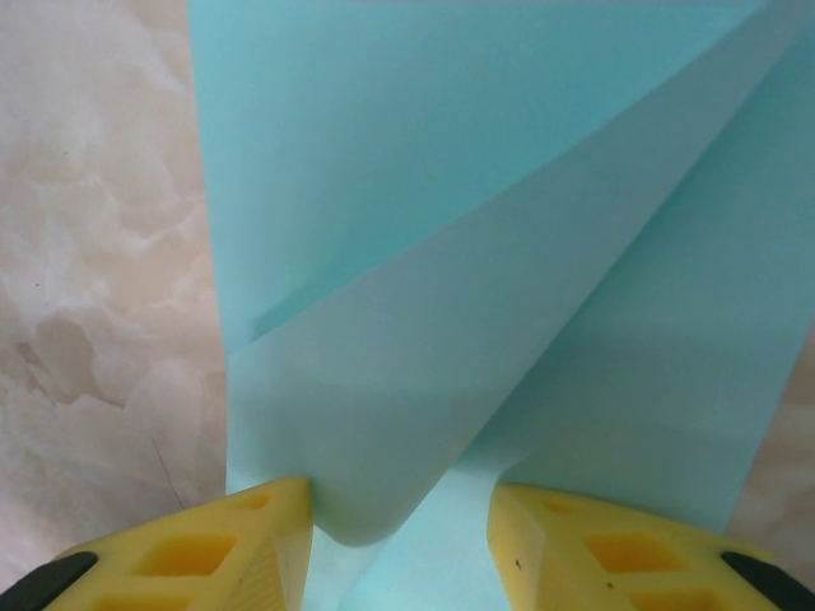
To have my jaws aim straight at the paper near (479, 153), which way in my camera view: up or down?
Answer: up
